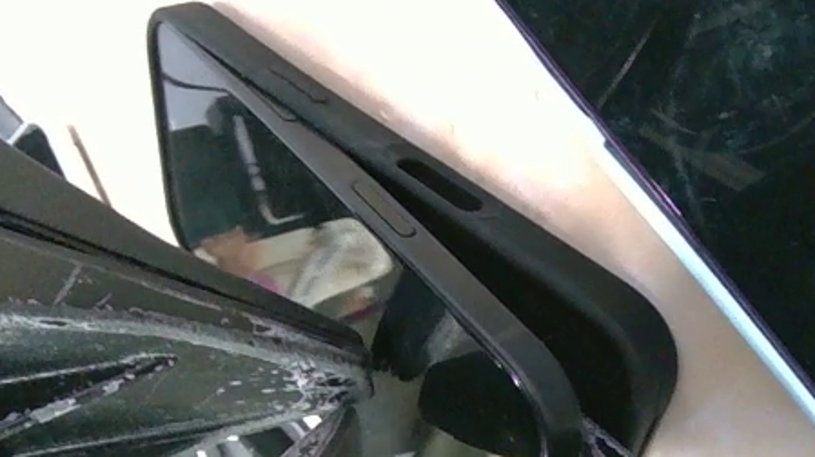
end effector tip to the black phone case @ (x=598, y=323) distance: 3.9 cm.
